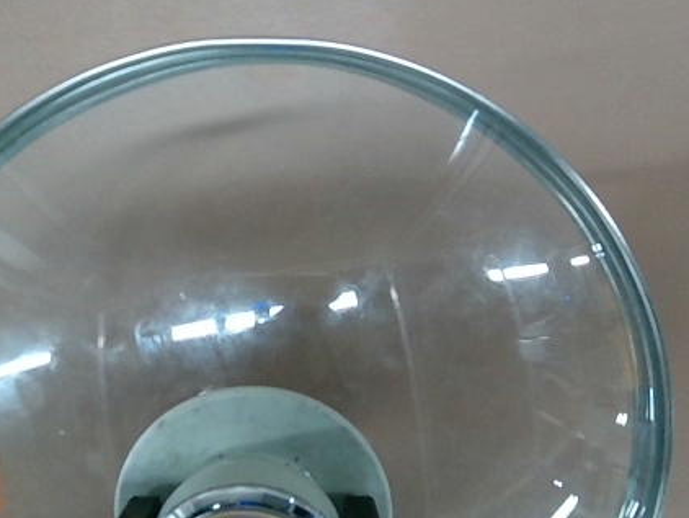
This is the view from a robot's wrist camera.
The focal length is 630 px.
The camera is separated from point (400, 504) by 27.4 centimetres.
Straight-line distance, point (258, 142) to point (591, 33): 16.4 centimetres.
The distance from point (337, 425) to point (400, 504) is 14.3 centimetres.
The segment joining point (108, 502) and point (17, 123) has a length of 12.9 centimetres.
Measured from the camera, point (240, 453) is 14.6 centimetres away.
Of point (108, 502) and point (337, 425), nearest the camera position is point (337, 425).
Of point (591, 33) and point (17, 123), the one nearer the lens is point (17, 123).
